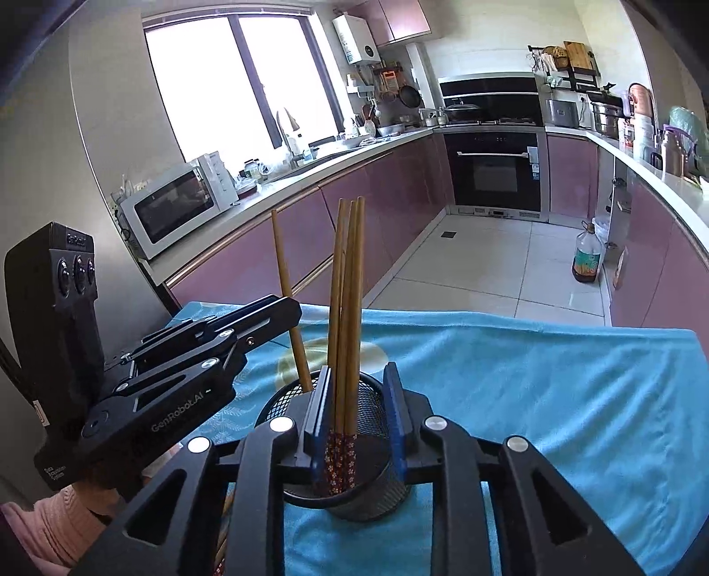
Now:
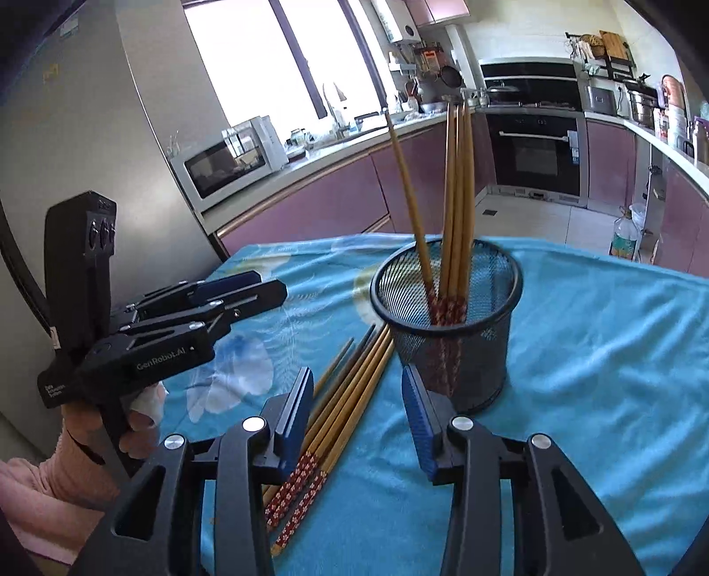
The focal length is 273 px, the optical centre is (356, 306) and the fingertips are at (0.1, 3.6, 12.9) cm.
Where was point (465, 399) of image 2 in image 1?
[357, 514]
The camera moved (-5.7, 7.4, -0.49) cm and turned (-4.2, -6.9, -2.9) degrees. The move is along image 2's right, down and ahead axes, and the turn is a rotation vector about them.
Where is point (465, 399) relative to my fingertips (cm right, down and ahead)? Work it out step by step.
In image 1: (357, 514)
Lens distortion: too large to triangulate
Depth ~ 16.9 cm
Right of the camera ~ 7.6 cm
Down from the camera ~ 6.4 cm
Offset = (right, down, depth) - fingertips = (7.6, 6.4, 16.9) - (0.1, 3.6, 12.9) = (7.5, 2.8, 4.0) cm
Between the fingers? no
